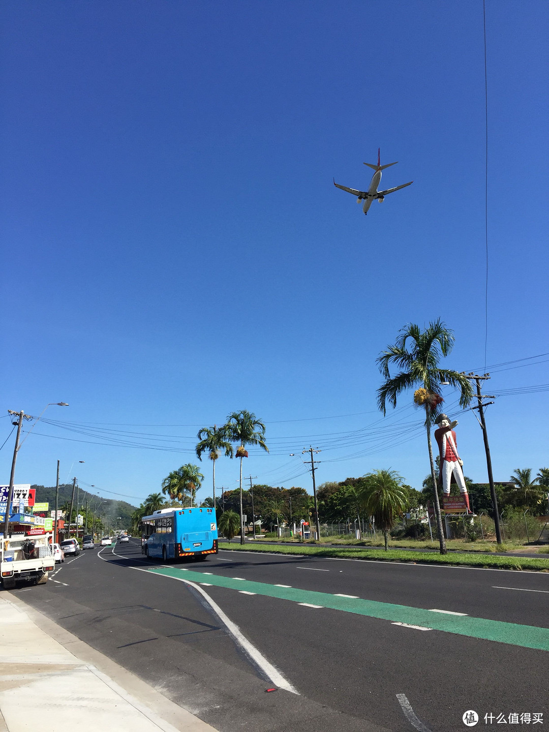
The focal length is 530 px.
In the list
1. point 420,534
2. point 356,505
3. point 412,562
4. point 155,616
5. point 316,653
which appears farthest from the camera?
point 356,505

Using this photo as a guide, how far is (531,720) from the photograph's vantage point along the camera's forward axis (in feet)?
16.7

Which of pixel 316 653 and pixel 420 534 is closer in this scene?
pixel 316 653

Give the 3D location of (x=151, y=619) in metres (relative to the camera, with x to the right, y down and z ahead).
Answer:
(-2.75, 5.67, 11.88)

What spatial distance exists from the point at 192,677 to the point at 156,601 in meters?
8.24

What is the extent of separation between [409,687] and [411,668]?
28.2 inches

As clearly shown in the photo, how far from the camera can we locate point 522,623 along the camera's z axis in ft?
29.7

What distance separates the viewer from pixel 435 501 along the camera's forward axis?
25156 millimetres

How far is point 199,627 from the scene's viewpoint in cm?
1052

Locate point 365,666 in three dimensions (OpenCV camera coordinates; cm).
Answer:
(122, 402, 711)

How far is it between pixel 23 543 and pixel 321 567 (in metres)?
12.6

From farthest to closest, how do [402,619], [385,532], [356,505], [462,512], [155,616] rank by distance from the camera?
1. [356,505]
2. [462,512]
3. [385,532]
4. [155,616]
5. [402,619]

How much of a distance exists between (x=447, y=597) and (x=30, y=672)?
29.2ft

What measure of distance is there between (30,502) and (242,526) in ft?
149

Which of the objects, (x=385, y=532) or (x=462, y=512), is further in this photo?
(x=462, y=512)

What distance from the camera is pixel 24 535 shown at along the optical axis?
29438 mm

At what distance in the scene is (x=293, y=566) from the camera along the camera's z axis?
75.6 ft

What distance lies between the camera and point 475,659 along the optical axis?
7020 millimetres

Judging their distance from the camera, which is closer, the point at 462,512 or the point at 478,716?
the point at 478,716

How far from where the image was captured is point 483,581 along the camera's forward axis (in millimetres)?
14789

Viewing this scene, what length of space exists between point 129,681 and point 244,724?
2.38 m

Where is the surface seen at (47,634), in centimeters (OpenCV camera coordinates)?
(-463, 548, 1084)

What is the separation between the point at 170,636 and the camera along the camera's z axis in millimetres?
9930
